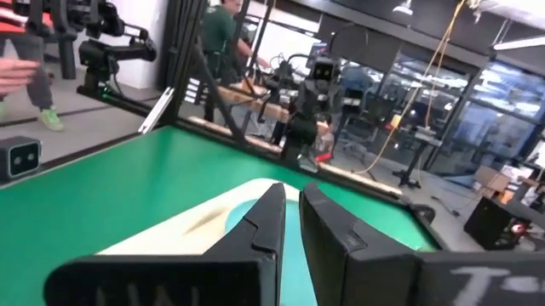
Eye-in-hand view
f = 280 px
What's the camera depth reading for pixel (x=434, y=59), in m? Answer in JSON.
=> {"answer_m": 4.23}
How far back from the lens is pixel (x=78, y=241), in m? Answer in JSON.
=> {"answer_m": 0.34}
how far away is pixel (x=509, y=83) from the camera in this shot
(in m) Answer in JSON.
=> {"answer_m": 4.08}
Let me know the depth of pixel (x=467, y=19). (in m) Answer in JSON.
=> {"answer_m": 4.02}
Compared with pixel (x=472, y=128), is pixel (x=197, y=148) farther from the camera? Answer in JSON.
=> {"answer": false}
